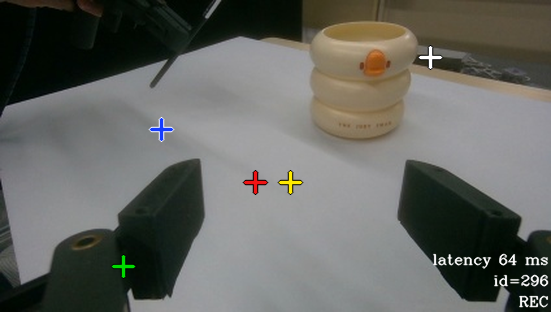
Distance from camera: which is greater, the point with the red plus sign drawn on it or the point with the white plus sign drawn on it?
the point with the white plus sign drawn on it
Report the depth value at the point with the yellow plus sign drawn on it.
258mm
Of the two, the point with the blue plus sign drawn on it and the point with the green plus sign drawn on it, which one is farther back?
the point with the blue plus sign drawn on it
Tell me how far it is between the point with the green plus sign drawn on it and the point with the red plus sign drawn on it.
199mm
